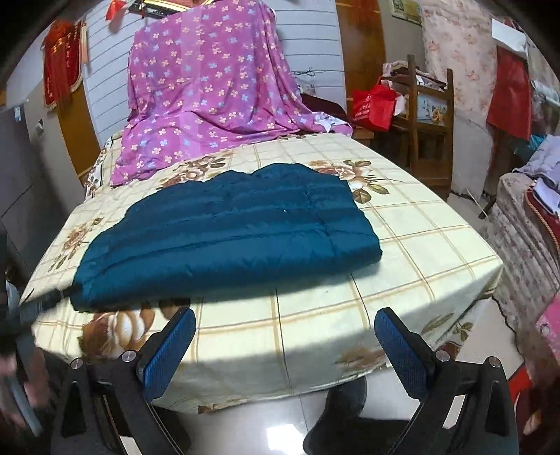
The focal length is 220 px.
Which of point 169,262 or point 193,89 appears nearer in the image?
point 169,262

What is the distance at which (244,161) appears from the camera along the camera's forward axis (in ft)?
2.34

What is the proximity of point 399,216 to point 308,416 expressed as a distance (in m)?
0.58

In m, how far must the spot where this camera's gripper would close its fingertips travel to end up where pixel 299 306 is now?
0.15

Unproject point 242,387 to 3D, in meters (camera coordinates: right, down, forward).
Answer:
(-0.073, 0.256, 0.334)

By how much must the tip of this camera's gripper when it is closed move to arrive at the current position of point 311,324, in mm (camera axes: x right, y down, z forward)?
(36, 57, 123)

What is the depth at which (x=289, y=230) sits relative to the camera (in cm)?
27.7

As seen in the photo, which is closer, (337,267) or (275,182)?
(337,267)

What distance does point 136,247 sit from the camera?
294 millimetres

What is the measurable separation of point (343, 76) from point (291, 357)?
1564mm

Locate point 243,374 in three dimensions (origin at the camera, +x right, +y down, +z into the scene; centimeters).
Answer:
(-5.6, 18.5, 27.6)

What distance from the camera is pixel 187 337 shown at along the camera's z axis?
96 millimetres

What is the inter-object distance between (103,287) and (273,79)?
3.893 feet

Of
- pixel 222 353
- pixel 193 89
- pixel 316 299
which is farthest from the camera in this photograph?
pixel 193 89

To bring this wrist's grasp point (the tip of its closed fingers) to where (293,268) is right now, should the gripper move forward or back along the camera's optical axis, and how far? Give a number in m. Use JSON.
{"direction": "forward", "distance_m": 0.131}

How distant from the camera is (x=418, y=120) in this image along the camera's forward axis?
0.86 meters

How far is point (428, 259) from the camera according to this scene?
29.3 cm

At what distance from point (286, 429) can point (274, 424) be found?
0.04 m

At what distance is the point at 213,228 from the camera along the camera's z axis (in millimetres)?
297

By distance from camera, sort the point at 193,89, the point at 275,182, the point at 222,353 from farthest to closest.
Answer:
the point at 193,89, the point at 275,182, the point at 222,353

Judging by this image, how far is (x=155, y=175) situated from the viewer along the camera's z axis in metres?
0.81

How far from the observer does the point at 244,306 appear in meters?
0.28

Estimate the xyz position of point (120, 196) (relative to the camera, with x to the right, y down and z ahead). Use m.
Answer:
(-0.679, -0.221, 0.705)

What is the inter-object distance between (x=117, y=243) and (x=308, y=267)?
1.138ft

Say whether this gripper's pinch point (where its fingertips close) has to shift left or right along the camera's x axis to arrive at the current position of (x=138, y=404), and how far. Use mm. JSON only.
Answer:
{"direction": "left", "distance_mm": 45}

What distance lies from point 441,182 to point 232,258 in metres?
1.39
